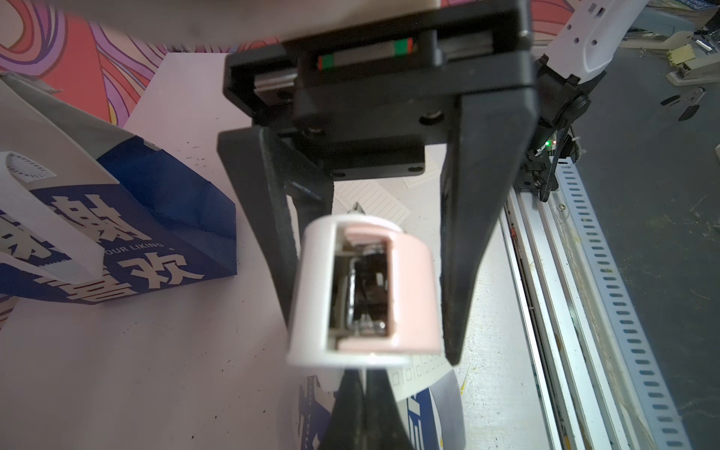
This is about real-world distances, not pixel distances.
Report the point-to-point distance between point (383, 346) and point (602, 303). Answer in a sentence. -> Point (383, 346) and point (602, 303) sit about 43.7 cm from each other.
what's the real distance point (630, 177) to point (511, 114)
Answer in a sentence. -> The direct distance between point (630, 177) and point (511, 114) works out to 56.3 cm.
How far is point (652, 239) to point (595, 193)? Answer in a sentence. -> Measured point to point, point (652, 239) and point (595, 193) are 9.6 cm apart.
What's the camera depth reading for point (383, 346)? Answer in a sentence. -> Judging by eye, point (383, 346) is 6.6 cm from the camera.
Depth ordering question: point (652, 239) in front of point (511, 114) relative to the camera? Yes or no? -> No
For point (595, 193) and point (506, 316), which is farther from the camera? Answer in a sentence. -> Of the pair point (595, 193) and point (506, 316), the one farther out is point (595, 193).
